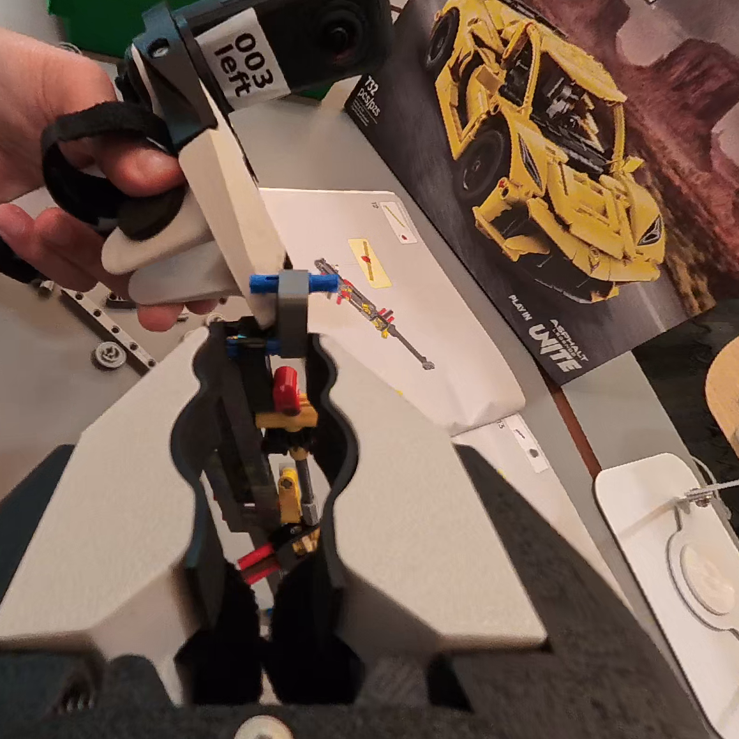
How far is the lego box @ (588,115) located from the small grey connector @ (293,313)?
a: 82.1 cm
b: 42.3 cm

b

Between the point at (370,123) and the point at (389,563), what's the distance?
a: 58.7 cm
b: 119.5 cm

a

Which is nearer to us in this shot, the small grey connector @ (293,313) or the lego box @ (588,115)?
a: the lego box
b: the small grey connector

b

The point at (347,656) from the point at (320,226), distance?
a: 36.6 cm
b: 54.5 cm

a

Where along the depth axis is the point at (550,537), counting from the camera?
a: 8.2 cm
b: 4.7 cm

a

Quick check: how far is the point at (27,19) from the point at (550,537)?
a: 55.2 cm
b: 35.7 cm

a

